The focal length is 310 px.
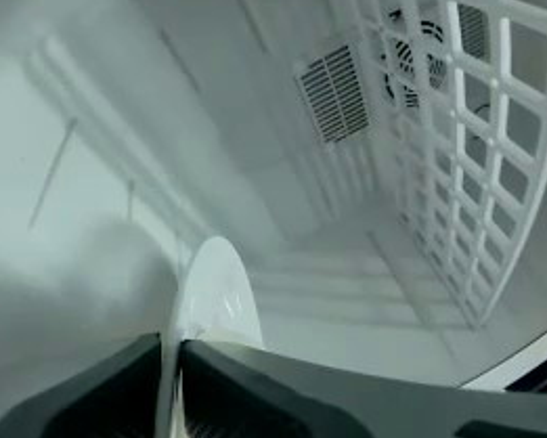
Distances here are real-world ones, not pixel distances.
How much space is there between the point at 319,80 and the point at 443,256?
7.85 inches

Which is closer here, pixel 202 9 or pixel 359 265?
pixel 202 9

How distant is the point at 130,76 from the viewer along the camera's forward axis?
200 millimetres

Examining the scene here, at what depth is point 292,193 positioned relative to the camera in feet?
1.12

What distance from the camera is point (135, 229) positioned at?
0.20 m

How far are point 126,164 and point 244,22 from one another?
0.452 ft

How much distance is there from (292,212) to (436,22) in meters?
0.23

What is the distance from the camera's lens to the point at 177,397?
10.5 cm

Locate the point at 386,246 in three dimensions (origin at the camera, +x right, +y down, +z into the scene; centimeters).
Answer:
(12.8, 3.2, 37.0)

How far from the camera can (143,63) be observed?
197 millimetres

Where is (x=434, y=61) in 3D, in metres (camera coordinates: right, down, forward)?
(0.150, -0.132, 0.262)

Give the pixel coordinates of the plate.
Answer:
[206,304]

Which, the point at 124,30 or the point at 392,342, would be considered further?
the point at 392,342

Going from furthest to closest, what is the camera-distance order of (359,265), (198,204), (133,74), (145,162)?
(359,265)
(198,204)
(145,162)
(133,74)

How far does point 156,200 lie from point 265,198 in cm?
12.4

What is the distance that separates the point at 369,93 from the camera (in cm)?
28.2

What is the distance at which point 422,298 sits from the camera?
1.075 feet

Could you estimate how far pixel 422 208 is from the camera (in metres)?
0.30
